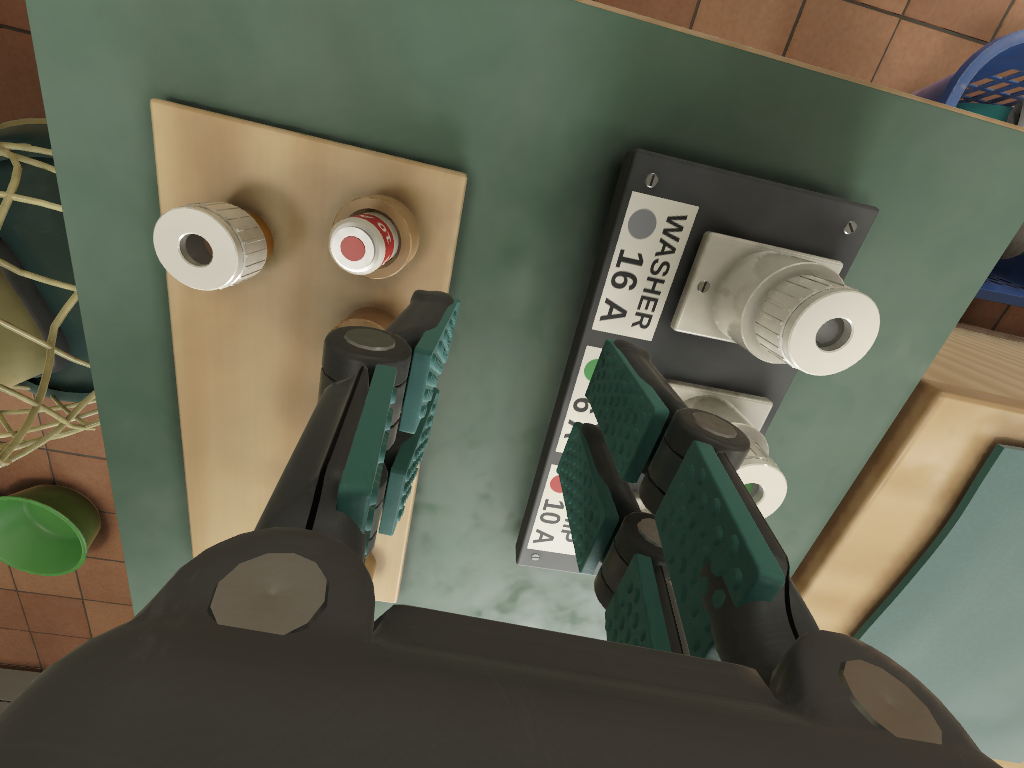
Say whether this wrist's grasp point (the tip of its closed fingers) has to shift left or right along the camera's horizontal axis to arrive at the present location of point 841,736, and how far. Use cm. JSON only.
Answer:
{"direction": "right", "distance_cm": 2.7}

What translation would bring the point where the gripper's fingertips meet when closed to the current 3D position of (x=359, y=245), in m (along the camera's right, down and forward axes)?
(-0.059, -0.063, 0.046)

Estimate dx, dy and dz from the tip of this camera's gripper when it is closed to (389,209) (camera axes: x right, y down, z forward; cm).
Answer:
(-5.3, -8.5, 6.7)

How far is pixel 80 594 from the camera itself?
1.494m

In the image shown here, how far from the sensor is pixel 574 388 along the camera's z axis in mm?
244

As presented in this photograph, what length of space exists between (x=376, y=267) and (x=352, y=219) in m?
0.020

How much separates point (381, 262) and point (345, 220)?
0.020 meters

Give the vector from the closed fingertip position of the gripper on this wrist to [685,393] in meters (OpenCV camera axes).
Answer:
(0.091, -0.005, 0.109)

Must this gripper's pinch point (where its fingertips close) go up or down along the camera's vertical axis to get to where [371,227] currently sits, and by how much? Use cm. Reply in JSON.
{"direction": "up", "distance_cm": 7.0}

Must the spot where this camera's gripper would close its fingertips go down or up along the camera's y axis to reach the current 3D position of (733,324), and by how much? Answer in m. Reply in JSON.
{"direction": "up", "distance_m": 0.036}

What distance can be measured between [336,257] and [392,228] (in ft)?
0.107

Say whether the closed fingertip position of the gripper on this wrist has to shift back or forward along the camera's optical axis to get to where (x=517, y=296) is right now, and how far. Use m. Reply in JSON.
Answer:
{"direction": "forward", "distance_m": 0.115}

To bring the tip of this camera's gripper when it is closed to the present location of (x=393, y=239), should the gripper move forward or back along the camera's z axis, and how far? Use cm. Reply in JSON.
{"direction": "forward", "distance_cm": 6.6}

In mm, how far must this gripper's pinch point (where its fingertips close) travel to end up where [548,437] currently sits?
142

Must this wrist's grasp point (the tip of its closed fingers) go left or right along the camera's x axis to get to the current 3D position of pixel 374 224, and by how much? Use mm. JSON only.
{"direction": "left", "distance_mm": 55}

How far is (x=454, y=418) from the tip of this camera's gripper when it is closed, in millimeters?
150

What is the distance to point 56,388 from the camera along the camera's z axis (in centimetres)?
94.9

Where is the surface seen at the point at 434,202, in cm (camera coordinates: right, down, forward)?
(-3.7, -8.6, 21.5)

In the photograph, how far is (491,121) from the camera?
0.209 metres

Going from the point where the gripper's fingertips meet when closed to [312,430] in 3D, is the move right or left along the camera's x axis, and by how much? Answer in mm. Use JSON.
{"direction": "left", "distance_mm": 29}
